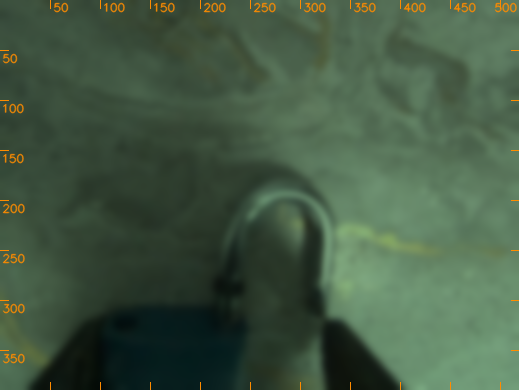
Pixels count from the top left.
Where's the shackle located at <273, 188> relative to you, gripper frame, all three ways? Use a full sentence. To touch the shackle located at <273, 188>, the robot must shift its gripper 0.016 metres to the right, 0.036 metres up and 0.016 metres forward.
